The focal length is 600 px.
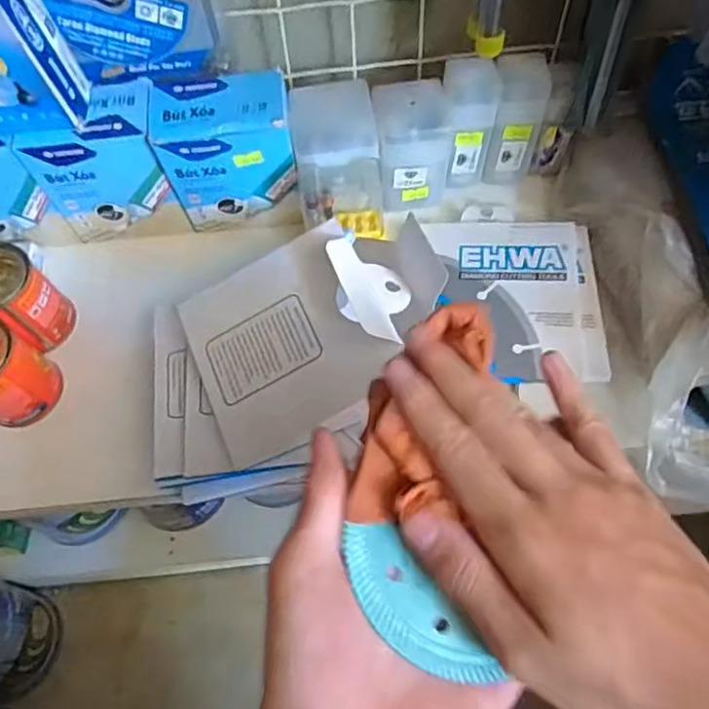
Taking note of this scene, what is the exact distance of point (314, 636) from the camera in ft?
0.72

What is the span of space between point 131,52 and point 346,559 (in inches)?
15.02

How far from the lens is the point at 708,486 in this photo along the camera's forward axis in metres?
0.36

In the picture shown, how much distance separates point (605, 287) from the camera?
44.3 centimetres

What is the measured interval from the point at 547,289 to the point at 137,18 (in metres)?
0.34

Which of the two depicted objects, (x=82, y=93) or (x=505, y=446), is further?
(x=82, y=93)

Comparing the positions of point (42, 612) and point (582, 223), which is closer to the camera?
point (582, 223)

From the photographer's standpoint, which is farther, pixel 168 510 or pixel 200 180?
pixel 168 510

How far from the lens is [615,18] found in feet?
1.24

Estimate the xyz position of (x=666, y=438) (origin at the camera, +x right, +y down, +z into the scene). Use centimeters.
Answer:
(18.6, 5.0, 35.8)

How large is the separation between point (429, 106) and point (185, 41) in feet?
0.58

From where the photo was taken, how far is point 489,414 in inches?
9.59

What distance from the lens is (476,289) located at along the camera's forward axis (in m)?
0.45

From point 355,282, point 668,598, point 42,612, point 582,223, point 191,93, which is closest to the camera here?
point 668,598

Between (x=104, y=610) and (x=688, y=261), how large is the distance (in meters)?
0.70

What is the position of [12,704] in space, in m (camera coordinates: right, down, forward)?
(-0.370, 0.379, 0.649)

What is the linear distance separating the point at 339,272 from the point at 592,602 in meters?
0.23

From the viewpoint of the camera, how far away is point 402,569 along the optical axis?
24.2 cm

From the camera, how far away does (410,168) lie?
0.45m

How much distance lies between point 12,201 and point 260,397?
25.2 cm

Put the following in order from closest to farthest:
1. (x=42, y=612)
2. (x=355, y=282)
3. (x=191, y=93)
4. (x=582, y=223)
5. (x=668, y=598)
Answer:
(x=668, y=598), (x=355, y=282), (x=191, y=93), (x=582, y=223), (x=42, y=612)

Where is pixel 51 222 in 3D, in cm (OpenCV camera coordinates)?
(-24.1, -10.5, 47.7)

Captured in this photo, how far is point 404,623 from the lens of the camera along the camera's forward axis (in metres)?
0.23
